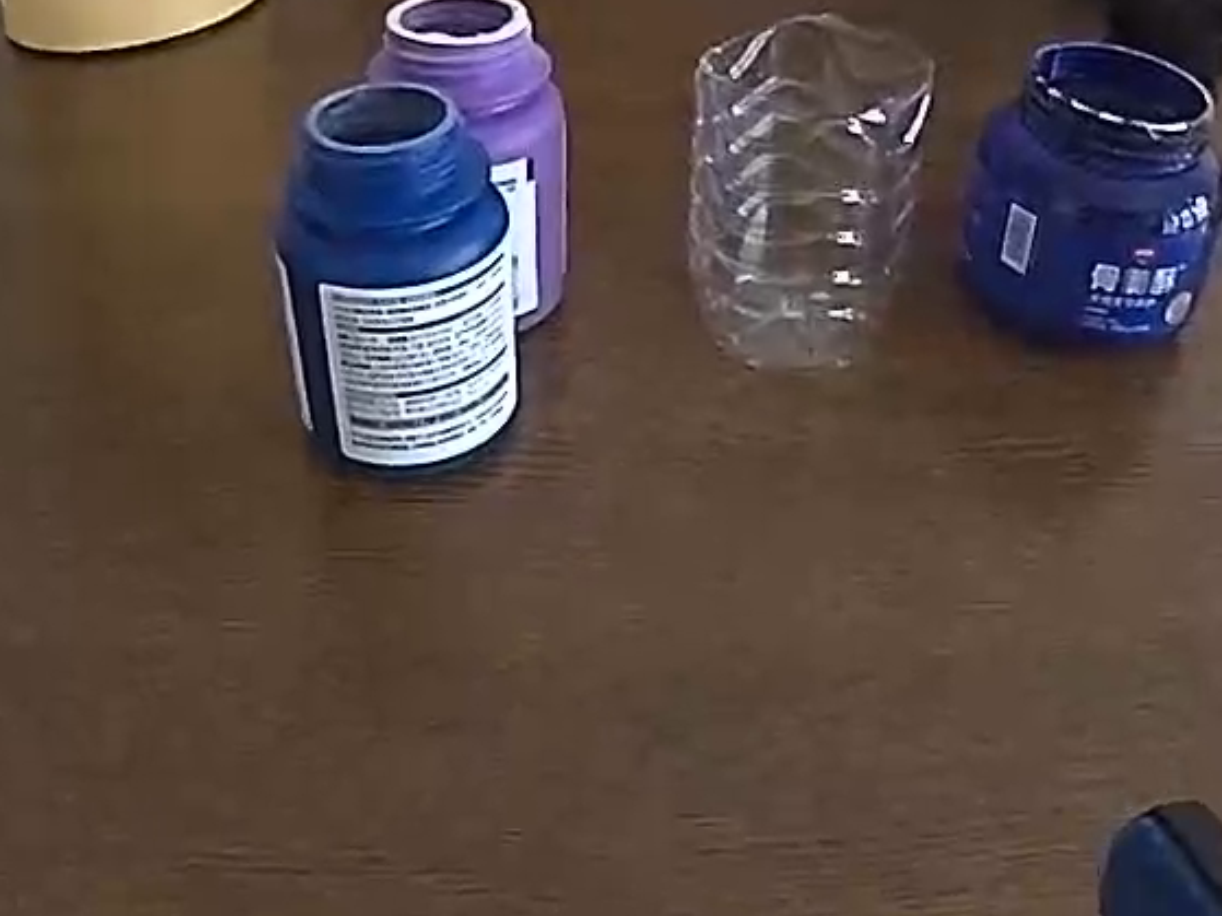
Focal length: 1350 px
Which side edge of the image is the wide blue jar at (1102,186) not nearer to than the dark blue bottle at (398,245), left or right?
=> left
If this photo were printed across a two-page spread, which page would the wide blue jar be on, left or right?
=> right
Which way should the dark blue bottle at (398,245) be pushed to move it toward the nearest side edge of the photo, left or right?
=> left
